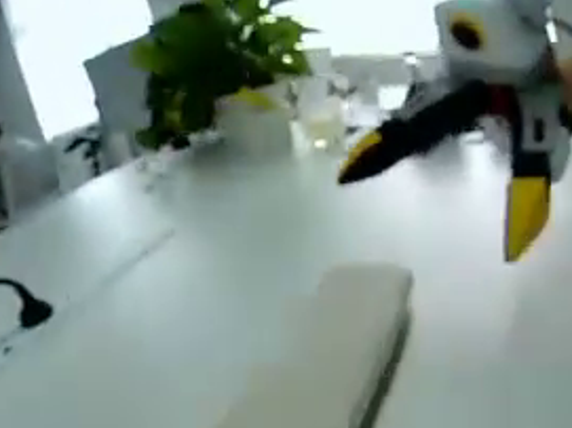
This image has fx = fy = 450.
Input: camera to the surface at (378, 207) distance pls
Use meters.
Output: roughly 0.471 m
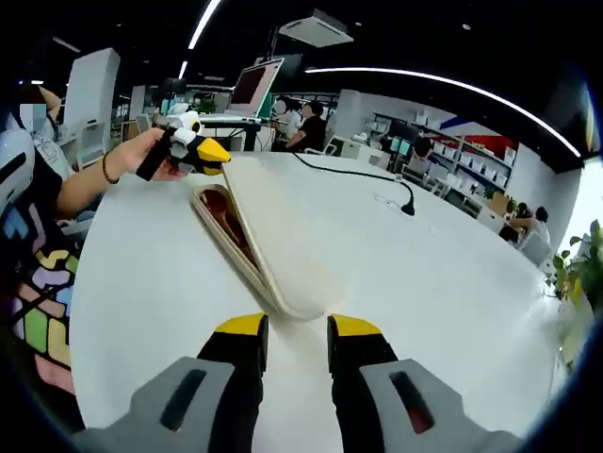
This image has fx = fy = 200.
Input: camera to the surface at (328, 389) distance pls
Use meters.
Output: roughly 0.095 m
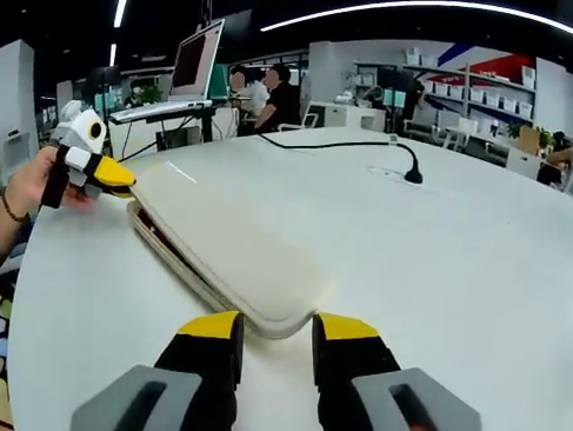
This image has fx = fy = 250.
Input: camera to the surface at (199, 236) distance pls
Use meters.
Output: roughly 0.167 m
